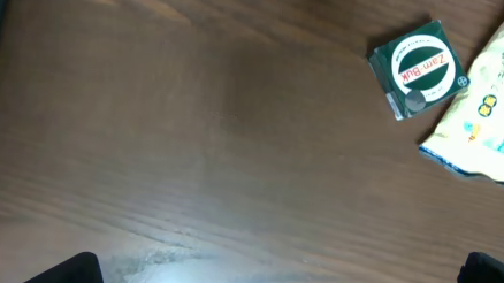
The distance from the fingertips to the green packet is 0.26 m.
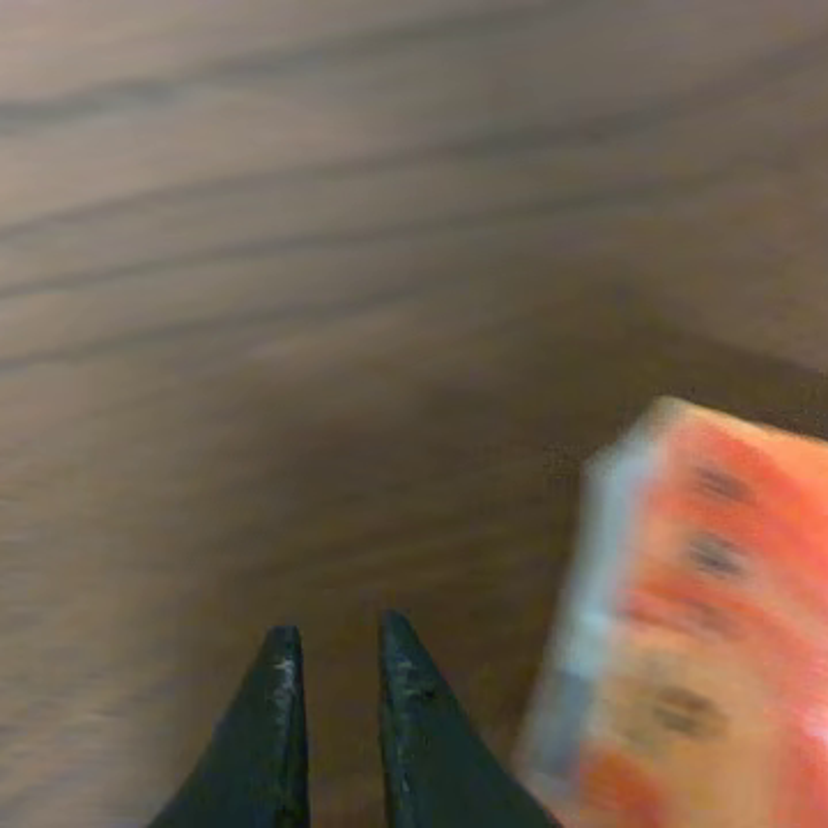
The distance from the fingertips to the snack bag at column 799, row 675 is 0.06 m.
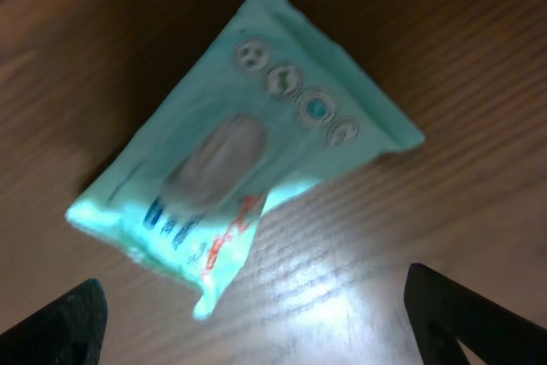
The distance from the fingertips to the teal packet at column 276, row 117 is 0.06 m.
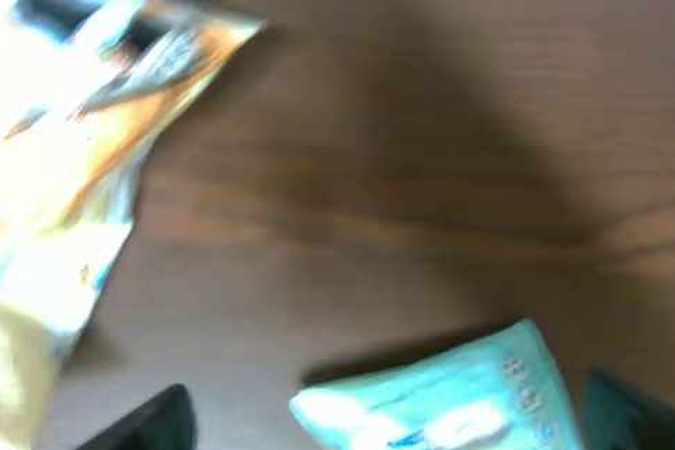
The distance from the fingertips to the snack bag at column 72, row 76 is 0.14 m.
